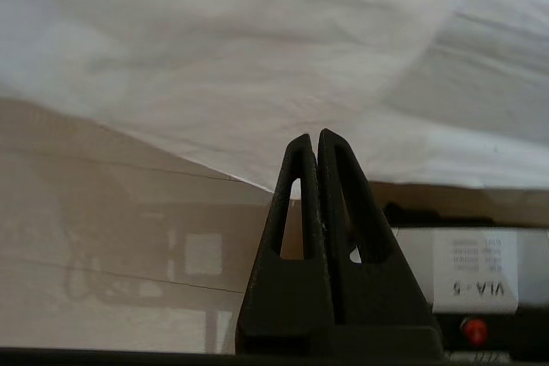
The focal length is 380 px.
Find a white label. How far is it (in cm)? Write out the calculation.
Pixel: (476, 286)
Edges: (433, 270), (516, 270)
Span in pixels = 516 − 433 = 83 px
Real span ≈ 10.2 cm
Depth = focal length × real span ÷ span in pixels = 380 × 10.2 ÷ 83 = 46.7 cm
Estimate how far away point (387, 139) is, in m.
0.365
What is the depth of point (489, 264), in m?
0.453
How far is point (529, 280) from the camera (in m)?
0.454
